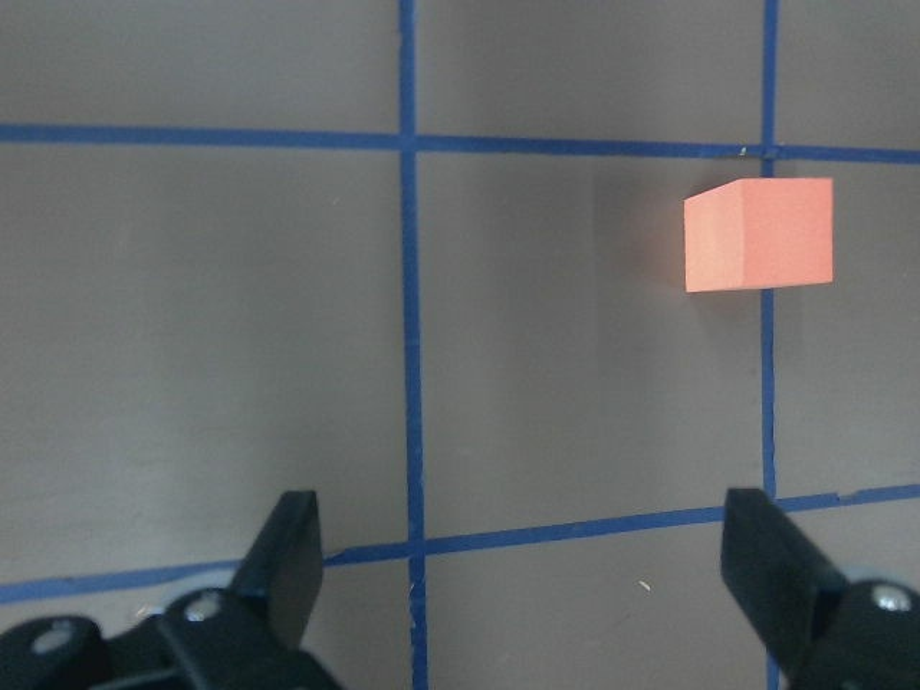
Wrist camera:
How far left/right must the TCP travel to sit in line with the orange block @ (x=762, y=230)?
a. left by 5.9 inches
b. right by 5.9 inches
b
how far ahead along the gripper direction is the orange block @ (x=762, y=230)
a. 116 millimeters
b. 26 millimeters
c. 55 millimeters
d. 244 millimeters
d
